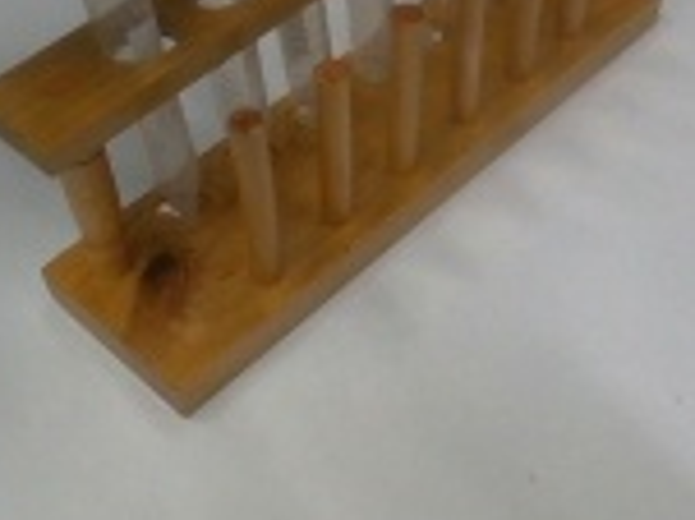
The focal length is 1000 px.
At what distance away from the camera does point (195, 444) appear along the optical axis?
27.5 cm

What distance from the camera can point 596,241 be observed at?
31.8cm

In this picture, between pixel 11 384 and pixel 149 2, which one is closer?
pixel 149 2

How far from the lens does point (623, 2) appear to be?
37.5 centimetres

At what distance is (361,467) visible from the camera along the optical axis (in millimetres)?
268

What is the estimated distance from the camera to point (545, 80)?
348mm

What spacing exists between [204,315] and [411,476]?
7.4 centimetres

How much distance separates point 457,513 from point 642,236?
0.112m

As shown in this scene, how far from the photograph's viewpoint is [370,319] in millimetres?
301

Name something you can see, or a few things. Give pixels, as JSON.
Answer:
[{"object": "rack", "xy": [315, 181]}]

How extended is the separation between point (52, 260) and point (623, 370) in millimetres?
171

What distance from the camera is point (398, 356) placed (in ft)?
0.959

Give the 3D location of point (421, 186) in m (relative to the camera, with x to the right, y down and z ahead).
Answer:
(0.022, -0.023, 0.317)

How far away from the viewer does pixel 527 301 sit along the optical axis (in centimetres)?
30.3

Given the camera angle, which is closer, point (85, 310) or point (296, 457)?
point (296, 457)

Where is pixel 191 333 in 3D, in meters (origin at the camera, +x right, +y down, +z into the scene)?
(-0.045, 0.021, 0.283)

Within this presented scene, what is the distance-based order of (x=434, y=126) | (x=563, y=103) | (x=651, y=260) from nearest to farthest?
(x=651, y=260)
(x=434, y=126)
(x=563, y=103)

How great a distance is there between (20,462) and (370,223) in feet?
0.407
